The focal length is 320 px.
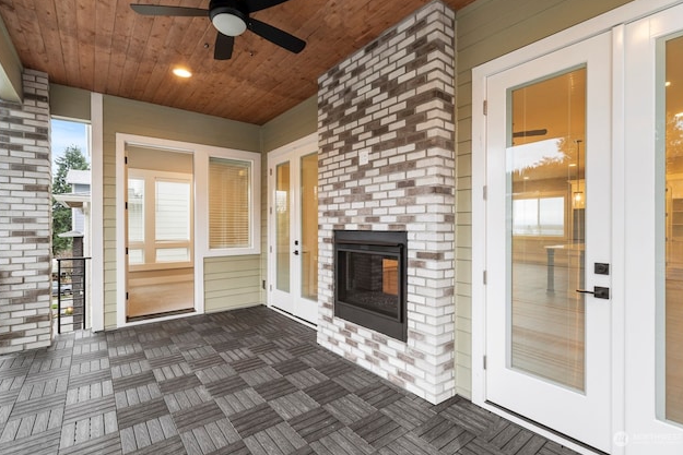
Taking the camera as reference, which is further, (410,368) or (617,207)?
(410,368)

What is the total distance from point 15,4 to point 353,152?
2.89m

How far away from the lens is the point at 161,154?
7.28m

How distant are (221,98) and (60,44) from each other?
1.67m

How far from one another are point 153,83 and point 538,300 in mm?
4583

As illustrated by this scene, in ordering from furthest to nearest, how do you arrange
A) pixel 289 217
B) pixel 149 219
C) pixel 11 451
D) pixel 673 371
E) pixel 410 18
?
pixel 149 219, pixel 289 217, pixel 410 18, pixel 11 451, pixel 673 371

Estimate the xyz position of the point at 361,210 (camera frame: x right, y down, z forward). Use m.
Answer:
(0.19, -0.17, 3.11)

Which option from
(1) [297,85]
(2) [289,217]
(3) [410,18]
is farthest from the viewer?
(2) [289,217]

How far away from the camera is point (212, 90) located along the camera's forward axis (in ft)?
13.4

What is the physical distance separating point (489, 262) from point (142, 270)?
728 centimetres

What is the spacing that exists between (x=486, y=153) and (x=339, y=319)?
2.13m

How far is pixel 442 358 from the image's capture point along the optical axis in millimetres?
2483

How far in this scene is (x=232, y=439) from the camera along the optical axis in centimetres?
208

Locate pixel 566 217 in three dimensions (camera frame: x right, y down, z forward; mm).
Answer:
(1434, -63, 2040)

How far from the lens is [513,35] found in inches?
88.1

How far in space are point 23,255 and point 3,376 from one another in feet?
4.17

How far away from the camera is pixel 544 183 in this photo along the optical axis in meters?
2.13

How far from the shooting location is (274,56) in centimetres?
324

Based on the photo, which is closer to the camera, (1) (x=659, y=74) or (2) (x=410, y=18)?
(1) (x=659, y=74)

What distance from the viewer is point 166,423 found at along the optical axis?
7.33 ft

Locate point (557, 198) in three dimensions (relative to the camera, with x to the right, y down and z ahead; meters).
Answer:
(1.40, -0.19, 2.07)

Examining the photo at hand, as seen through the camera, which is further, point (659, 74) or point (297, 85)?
point (297, 85)

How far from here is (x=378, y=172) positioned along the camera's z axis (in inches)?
115
